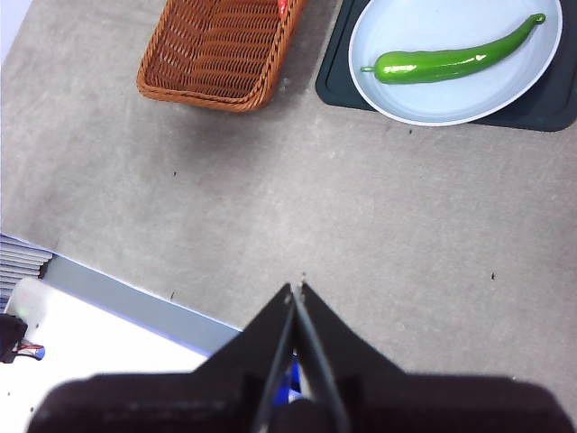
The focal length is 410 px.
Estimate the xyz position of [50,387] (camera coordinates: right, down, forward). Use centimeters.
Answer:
(-30.8, 21.7, 51.2)

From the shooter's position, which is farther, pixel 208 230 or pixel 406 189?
pixel 208 230

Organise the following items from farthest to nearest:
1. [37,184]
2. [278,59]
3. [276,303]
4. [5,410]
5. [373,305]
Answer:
[37,184]
[5,410]
[278,59]
[373,305]
[276,303]

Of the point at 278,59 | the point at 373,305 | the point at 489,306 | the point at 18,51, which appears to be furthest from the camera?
the point at 18,51

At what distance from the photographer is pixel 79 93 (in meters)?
0.641

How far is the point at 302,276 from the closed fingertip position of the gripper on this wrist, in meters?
0.298

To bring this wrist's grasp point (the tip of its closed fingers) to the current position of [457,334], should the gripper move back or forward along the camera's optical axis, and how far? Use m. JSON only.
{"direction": "forward", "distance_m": 0.228}

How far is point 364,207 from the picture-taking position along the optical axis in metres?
0.423

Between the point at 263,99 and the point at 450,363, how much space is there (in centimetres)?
32.1

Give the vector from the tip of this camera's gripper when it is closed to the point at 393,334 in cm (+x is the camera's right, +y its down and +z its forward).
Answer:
(9.2, 8.6, 24.8)

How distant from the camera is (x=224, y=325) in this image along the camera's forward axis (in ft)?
1.472

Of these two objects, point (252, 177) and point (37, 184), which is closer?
point (252, 177)

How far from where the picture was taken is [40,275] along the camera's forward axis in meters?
0.572

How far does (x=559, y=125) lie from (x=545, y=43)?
0.078m

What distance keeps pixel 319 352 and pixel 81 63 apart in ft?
2.369

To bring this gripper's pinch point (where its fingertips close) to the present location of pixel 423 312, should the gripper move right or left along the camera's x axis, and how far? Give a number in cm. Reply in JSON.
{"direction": "right", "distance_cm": 11.8}

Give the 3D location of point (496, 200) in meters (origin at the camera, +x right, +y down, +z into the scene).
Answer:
(0.186, -0.013, 0.378)

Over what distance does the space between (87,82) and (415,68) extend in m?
0.505

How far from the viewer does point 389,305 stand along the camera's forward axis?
0.389 meters

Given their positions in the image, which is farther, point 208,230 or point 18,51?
point 18,51

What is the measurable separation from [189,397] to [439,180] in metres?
0.386

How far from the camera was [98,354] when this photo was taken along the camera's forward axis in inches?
19.67

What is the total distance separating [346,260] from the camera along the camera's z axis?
0.416m

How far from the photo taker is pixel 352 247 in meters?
0.417

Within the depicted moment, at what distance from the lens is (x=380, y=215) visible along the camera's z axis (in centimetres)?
41.5

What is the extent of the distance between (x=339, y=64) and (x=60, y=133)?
446 millimetres

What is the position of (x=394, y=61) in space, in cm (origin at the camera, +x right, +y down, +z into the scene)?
(10.0, -15.6, 41.5)
